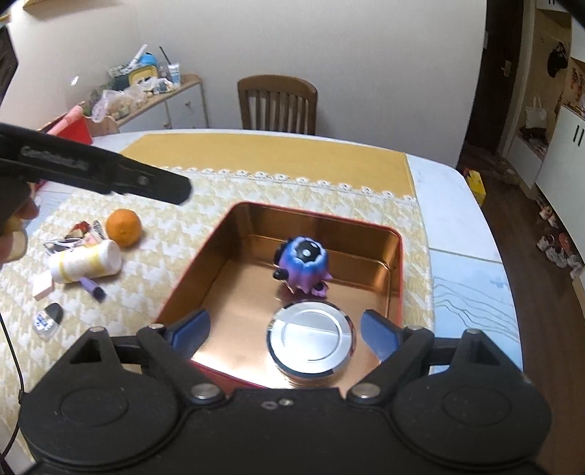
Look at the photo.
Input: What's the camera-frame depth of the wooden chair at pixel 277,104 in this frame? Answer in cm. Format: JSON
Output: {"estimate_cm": 111.1}
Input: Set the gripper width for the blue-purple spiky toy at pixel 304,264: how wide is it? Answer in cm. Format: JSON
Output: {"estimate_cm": 5.2}
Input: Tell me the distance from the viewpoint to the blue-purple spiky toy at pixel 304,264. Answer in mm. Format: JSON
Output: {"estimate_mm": 245}
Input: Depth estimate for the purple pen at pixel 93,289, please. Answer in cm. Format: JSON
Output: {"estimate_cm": 26.5}
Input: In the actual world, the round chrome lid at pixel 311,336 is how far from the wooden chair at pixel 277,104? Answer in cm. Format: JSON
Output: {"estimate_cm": 115.4}
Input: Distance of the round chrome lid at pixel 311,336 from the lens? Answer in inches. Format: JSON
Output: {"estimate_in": 8.6}
